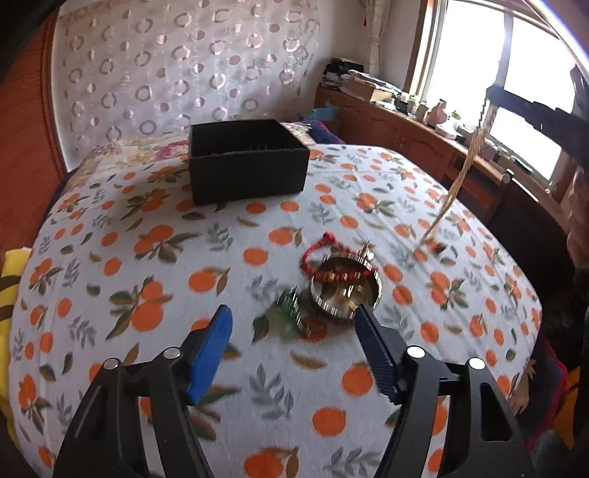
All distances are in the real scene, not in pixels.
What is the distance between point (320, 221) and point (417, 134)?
137.0cm

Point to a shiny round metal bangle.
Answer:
[344,291]

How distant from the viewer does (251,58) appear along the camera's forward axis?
1380 mm

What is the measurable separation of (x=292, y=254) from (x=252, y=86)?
2037mm

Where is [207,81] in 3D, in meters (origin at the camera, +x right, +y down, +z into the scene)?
(-0.725, -1.402, 1.392)

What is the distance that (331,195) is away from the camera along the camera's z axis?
270 mm

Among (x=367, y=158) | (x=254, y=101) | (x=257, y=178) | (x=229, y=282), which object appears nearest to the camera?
(x=229, y=282)

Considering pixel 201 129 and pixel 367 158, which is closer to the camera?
pixel 201 129

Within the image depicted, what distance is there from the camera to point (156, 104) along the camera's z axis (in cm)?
132.2

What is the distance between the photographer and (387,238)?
22.9cm

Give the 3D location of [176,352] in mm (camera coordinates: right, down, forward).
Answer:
(-43, 37, 68)

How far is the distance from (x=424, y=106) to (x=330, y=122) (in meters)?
0.803

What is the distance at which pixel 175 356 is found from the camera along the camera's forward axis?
0.216ft

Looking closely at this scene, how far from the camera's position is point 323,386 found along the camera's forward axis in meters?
0.124

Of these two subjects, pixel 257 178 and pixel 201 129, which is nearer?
pixel 257 178

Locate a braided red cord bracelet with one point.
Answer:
[324, 257]

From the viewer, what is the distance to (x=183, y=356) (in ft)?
0.222

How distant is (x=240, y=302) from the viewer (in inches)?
6.22

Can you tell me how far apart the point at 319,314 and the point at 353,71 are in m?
1.977
